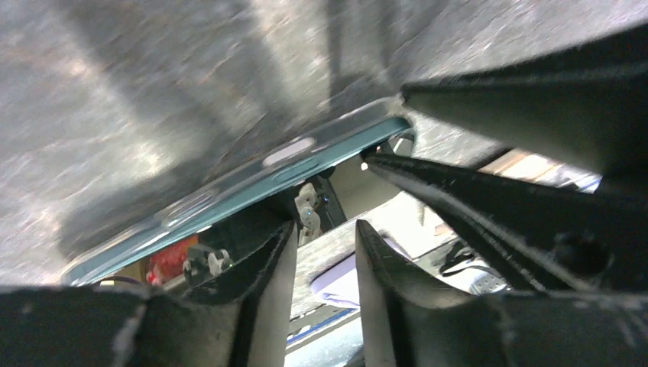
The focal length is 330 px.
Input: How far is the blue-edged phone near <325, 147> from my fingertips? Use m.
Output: About 0.040 metres.
